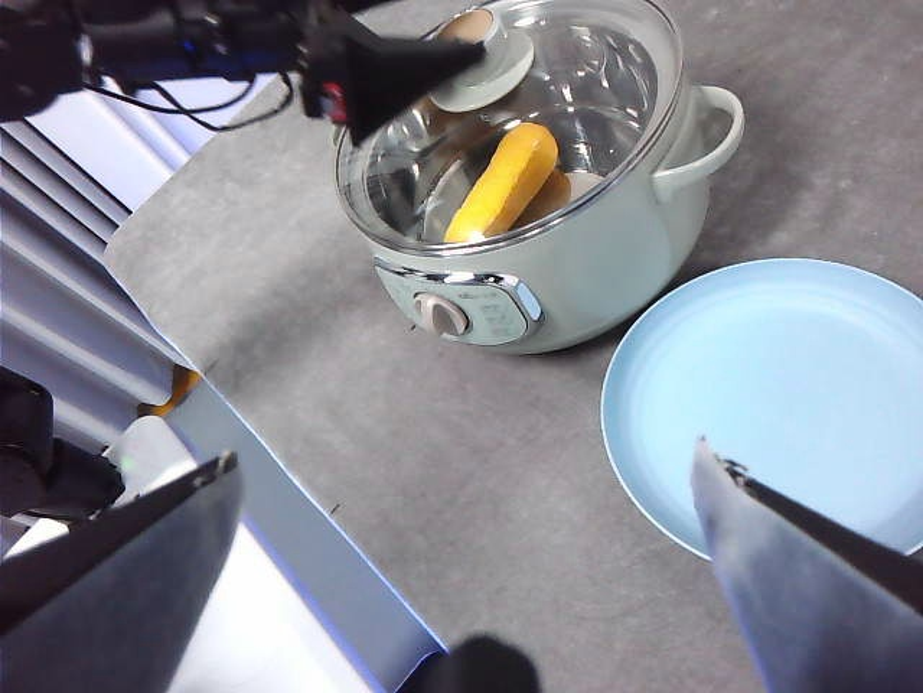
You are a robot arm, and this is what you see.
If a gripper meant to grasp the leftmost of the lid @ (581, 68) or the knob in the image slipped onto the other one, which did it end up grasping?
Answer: the lid
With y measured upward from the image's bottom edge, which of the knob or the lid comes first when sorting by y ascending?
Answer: the knob
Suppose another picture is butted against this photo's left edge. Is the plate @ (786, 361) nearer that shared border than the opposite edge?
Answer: no
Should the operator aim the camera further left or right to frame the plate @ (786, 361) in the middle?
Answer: right
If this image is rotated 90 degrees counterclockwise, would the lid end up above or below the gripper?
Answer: above
